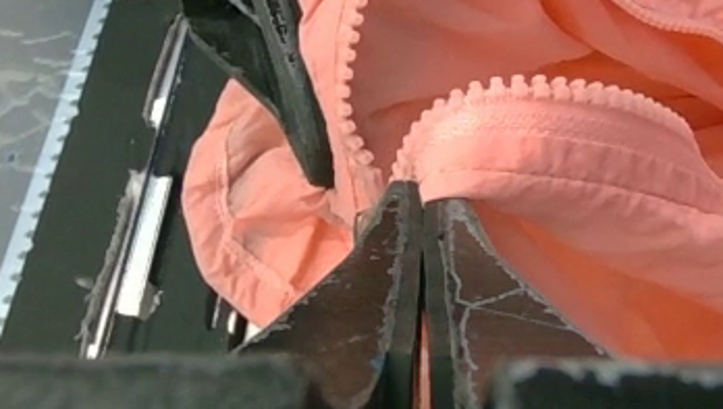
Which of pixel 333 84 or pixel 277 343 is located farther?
pixel 333 84

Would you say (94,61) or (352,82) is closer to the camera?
(352,82)

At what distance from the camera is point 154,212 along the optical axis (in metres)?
0.437

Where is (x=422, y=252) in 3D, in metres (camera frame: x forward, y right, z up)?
(0.113, 0.008, -0.006)

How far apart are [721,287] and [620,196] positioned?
3.8 cm

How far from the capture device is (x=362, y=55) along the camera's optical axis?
7.32 inches

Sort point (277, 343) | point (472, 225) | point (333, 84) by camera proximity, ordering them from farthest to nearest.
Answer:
point (333, 84) > point (472, 225) > point (277, 343)

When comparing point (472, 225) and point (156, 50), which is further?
point (156, 50)

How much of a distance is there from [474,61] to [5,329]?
0.307 meters

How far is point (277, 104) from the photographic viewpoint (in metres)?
0.211

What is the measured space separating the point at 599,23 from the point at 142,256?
10.61 inches

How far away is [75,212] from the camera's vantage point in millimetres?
451

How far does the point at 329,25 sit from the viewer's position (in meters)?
0.175

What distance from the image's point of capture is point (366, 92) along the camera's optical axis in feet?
0.606

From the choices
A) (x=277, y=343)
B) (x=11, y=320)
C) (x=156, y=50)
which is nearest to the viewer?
(x=277, y=343)

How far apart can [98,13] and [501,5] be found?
0.363m

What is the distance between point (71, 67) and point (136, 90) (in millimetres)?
48

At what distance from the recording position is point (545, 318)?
0.089 m

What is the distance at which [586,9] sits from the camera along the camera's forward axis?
0.217 meters

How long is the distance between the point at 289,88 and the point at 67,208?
0.293 metres

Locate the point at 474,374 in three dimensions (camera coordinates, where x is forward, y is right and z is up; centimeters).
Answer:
(7.5, 0.9, -1.4)

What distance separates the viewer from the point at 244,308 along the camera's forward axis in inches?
15.60

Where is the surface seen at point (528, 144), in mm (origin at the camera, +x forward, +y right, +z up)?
(138, 26, 9)
